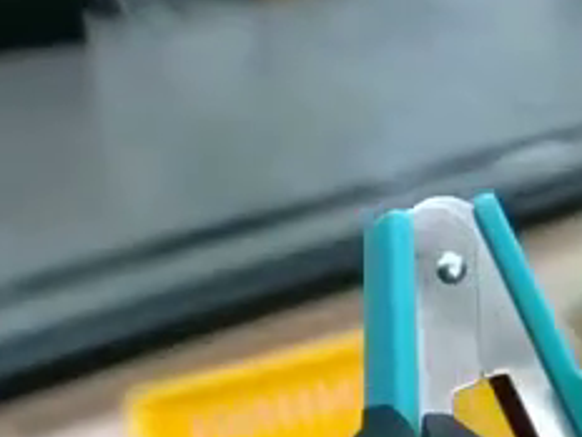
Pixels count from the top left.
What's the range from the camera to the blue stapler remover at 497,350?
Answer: 0.4 feet
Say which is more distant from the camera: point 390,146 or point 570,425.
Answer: Point 390,146
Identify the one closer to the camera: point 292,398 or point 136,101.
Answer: Point 292,398
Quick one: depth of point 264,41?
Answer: 8.1 feet
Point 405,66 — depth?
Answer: 7.8 feet
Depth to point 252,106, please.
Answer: 7.1 feet
